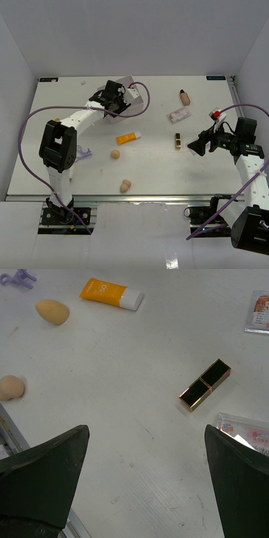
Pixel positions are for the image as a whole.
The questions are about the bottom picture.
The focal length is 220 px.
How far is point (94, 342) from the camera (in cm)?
37.2
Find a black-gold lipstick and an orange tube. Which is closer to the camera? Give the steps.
Black-gold lipstick: at (206, 384), depth ≈ 28.4 cm
Orange tube: at (111, 292), depth ≈ 36.4 cm
Depths: 28.4 < 36.4
Answer: black-gold lipstick
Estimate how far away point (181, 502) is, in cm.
27.7
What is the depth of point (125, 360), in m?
0.348
